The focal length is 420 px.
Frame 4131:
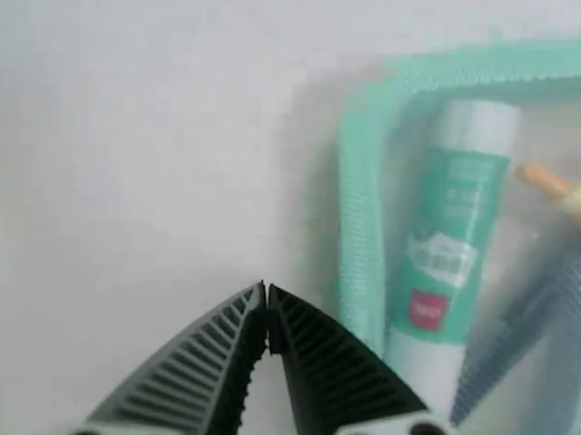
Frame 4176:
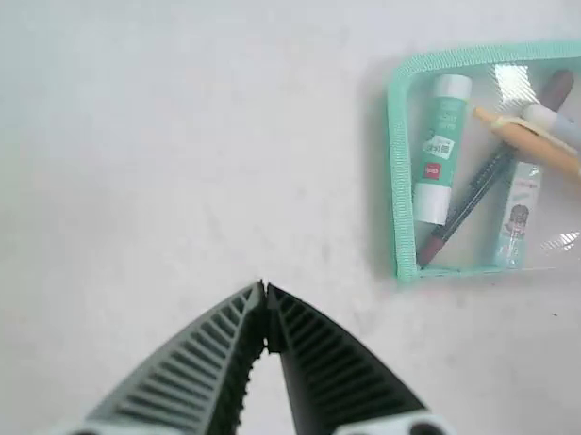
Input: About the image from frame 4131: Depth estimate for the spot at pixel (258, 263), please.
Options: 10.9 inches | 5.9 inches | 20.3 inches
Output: 5.9 inches
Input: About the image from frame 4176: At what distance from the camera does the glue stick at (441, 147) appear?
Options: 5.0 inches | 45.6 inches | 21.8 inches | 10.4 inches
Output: 10.4 inches
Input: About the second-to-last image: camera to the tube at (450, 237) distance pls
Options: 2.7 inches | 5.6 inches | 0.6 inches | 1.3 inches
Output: 5.6 inches
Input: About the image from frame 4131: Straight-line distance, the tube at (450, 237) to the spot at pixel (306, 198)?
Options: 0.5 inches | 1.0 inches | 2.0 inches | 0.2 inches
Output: 2.0 inches
